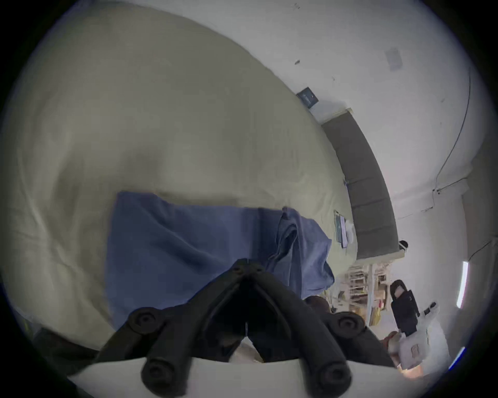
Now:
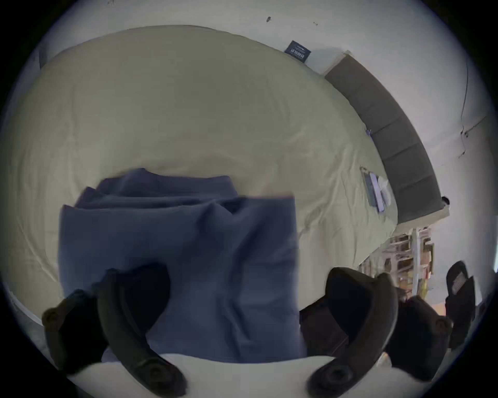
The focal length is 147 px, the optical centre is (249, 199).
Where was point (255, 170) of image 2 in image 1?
[278, 204]
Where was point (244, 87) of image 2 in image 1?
[274, 133]
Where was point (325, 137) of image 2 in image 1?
[315, 184]
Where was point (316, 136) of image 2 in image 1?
[310, 183]
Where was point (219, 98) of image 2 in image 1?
[261, 139]
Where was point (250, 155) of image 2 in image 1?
[277, 192]
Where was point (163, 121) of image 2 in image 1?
[229, 147]
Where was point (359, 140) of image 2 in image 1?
[337, 188]
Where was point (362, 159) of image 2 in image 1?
[337, 204]
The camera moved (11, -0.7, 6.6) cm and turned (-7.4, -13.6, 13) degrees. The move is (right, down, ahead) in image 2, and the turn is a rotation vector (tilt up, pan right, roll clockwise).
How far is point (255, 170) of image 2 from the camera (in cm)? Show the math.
In image 1: (278, 204)
Lens distortion: small
Corrected for the turn = (278, 204) rotated by (7.4, 13.6, -13) degrees = (315, 173)
Disparity in x = 315 - 255 = 60 px
Pixels from centre = 315 - 249 = 66 px
Depth = (focal length * move right - pixels from centre * move ahead) / disparity = (147 * 11 - 66 * 6.6) / 60 = (1617 - 435.6) / 60 = 1181.4 / 60 = 19.7 cm
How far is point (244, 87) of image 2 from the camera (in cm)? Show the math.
In image 1: (274, 133)
Lens distortion: too large to triangulate
Depth ~ 24.5 cm
